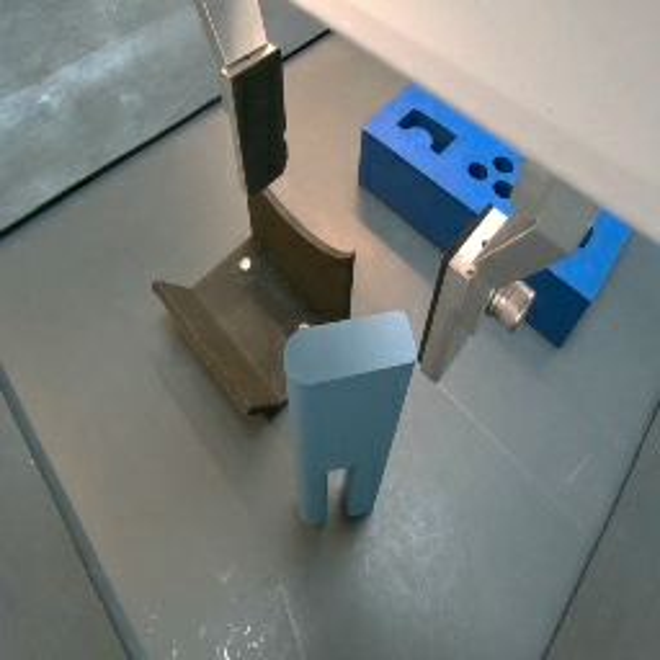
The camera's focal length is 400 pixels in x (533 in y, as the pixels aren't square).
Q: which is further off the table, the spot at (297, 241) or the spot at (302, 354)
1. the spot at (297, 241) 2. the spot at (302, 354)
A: 2.
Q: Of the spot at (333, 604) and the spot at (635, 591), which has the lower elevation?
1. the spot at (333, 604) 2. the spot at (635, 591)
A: 1.
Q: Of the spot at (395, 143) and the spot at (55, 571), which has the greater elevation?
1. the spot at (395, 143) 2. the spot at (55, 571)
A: 1.
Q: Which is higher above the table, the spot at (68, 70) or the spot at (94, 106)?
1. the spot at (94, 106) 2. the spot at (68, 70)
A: 2.
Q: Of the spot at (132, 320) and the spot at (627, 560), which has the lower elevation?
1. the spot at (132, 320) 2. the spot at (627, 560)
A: 1.
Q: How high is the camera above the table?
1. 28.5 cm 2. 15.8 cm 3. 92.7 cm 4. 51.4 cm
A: 1.
